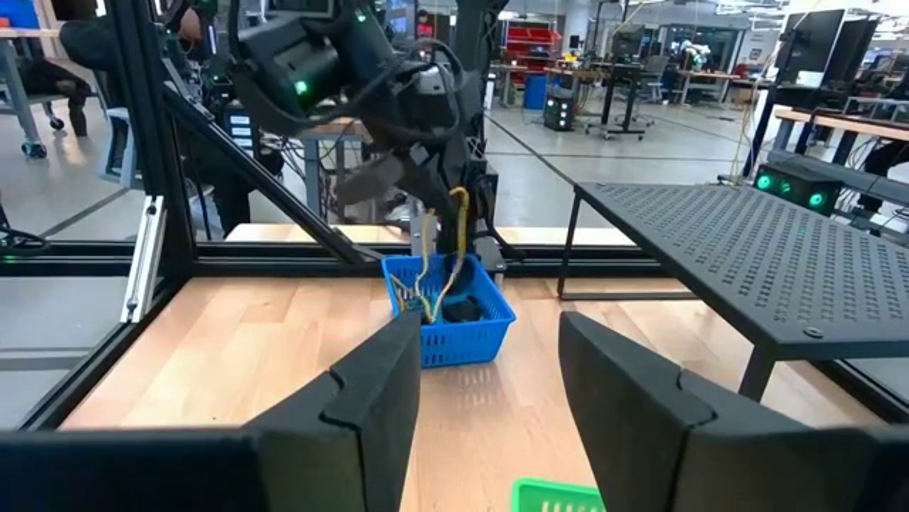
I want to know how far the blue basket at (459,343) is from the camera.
around 17.4 inches
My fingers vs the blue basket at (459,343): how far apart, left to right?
left: 0.2 inches
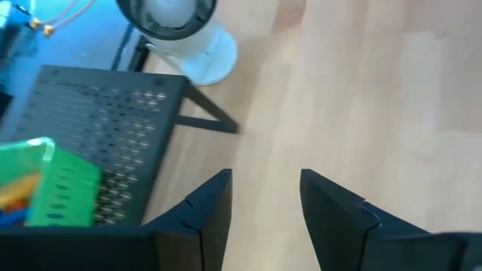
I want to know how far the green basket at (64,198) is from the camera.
around 7.4 inches
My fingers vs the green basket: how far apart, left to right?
left: 5.9 inches
